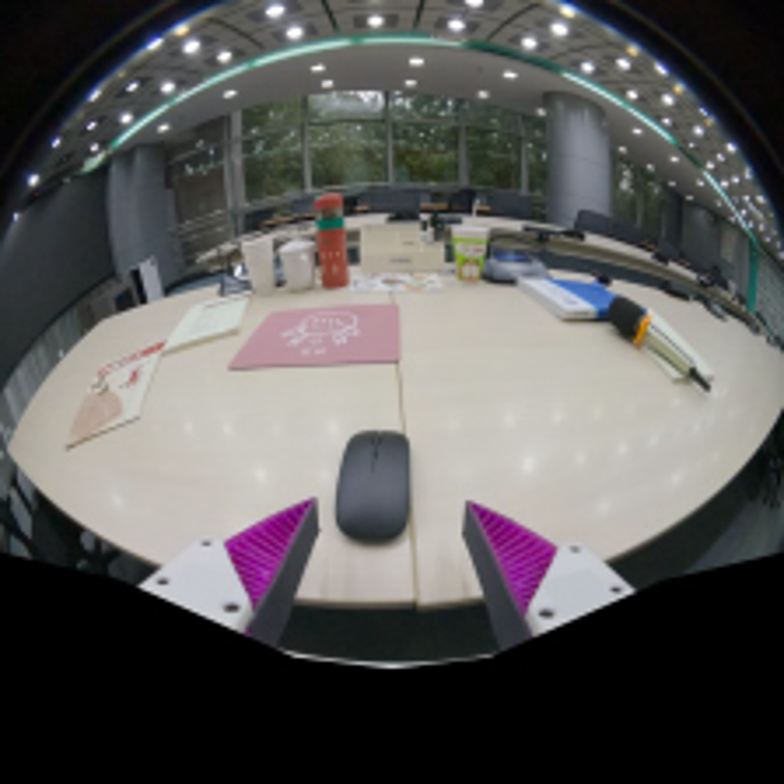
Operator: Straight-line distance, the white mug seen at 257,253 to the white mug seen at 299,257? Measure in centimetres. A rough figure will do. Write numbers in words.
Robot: ten centimetres
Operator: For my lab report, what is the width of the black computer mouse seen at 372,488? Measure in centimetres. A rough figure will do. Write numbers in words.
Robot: five centimetres
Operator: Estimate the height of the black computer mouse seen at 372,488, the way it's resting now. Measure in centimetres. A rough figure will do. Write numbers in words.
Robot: three centimetres
